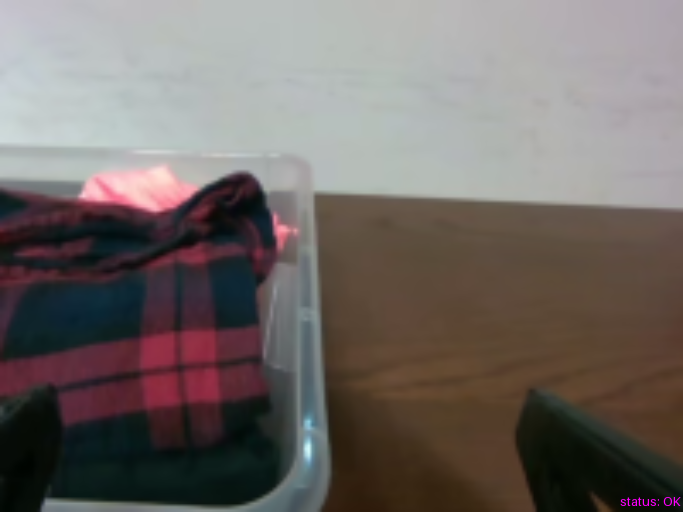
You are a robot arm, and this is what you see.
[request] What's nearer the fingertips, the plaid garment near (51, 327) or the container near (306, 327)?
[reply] the container
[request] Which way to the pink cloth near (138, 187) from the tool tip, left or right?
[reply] left
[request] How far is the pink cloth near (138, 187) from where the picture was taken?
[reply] ~31.6 cm
